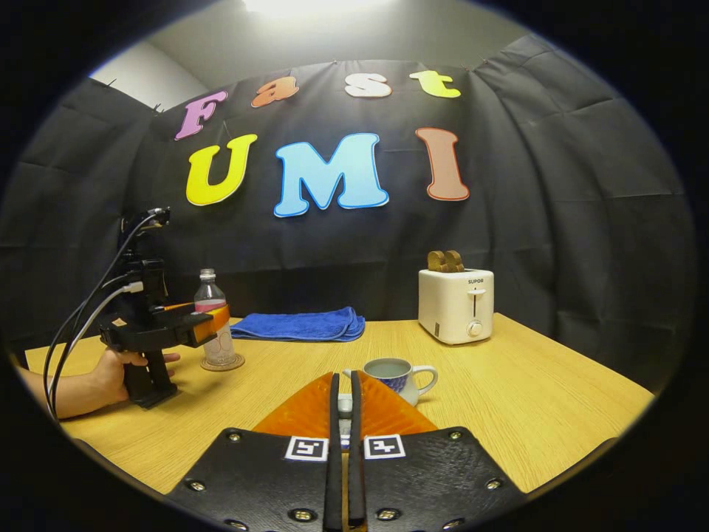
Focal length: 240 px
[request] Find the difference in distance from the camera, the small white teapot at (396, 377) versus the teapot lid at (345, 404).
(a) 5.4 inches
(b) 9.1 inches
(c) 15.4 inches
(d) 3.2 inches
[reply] a
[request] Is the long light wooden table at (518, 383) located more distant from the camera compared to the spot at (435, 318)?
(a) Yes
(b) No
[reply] b
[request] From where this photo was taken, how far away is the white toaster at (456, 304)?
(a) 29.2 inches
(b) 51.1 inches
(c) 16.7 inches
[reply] c
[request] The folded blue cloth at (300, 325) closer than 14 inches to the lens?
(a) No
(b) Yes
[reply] a
